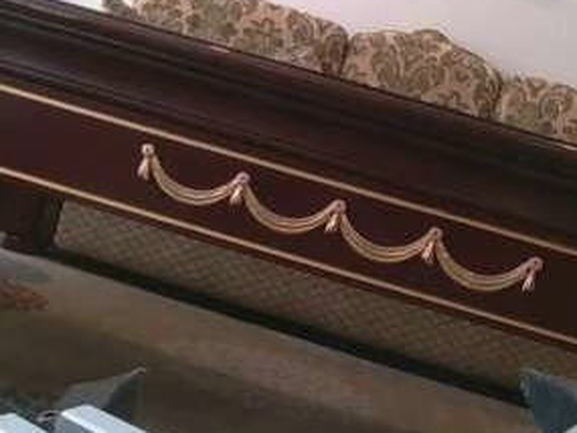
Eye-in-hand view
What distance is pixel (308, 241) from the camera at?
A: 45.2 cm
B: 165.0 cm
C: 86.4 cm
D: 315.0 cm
C
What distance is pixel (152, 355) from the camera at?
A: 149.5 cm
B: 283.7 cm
A
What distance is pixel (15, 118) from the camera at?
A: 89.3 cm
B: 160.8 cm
A
